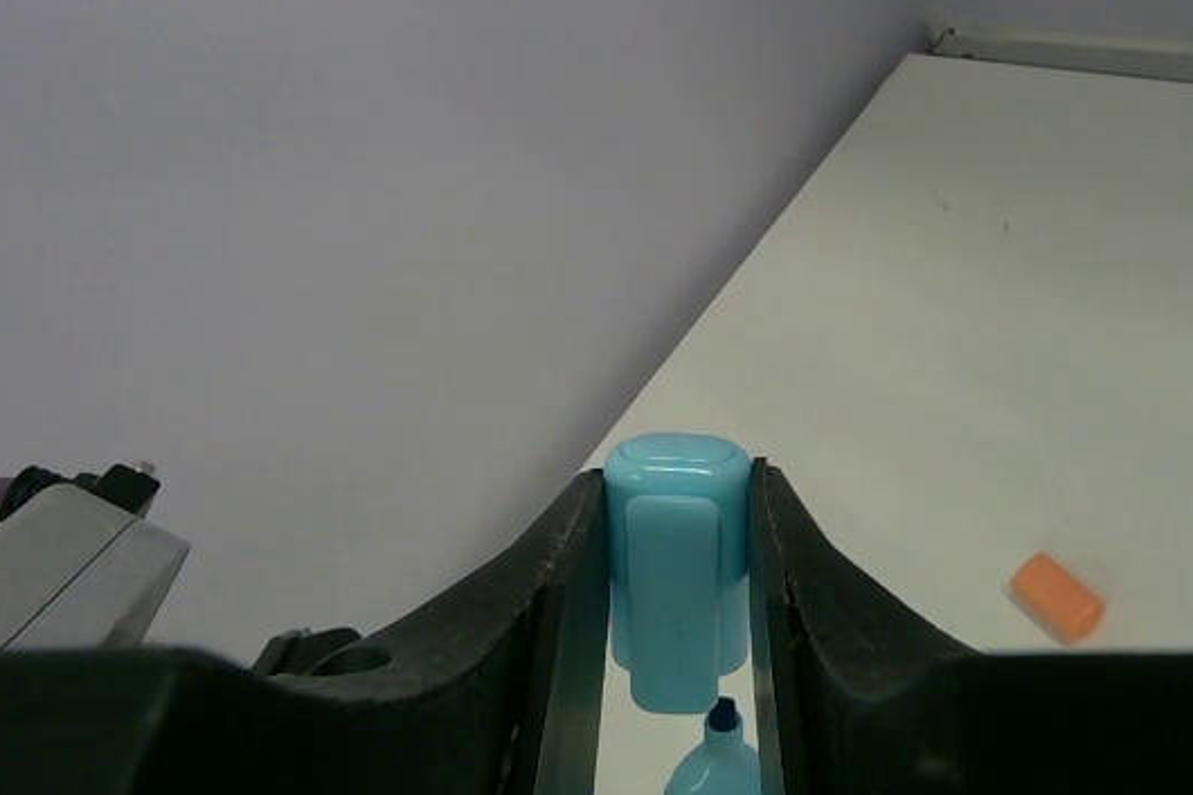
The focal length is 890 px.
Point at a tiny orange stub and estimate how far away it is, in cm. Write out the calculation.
Pixel: (1047, 588)
Edges: (1039, 619), (1074, 578)
Span in pixels = √((1074 - 1039)² + (619 - 578)²) = 54 px
Actual span ≈ 2.5 cm
Depth = focal length · actual span / span in pixels = 890 · 2.5 / 54 = 41.2 cm
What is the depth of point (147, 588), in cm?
13.8
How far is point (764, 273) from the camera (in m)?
0.657
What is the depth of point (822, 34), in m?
0.674
